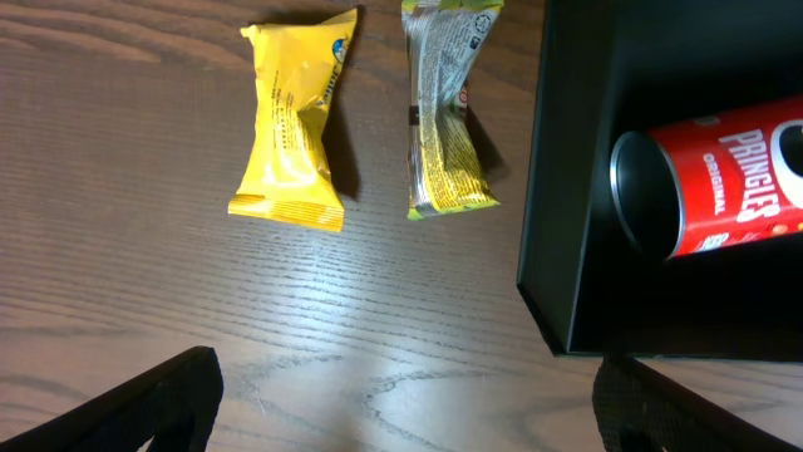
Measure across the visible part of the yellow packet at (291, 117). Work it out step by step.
Actual span ≈ 10.2 cm
Edges: (285, 221), (298, 26)
Span in pixels = √((298 − 285)² + (221 − 26)²) = 195 px
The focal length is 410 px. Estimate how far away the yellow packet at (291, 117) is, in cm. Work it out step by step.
Depth = focal length × actual span ÷ span in pixels = 410 × 10.2 ÷ 195 = 21.4 cm
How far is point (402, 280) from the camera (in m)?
0.266
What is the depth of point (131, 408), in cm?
6.6
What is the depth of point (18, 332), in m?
0.290
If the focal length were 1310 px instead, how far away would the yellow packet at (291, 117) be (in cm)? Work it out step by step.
Depth = focal length × actual span ÷ span in pixels = 1310 × 10.2 ÷ 195 = 68.5 cm
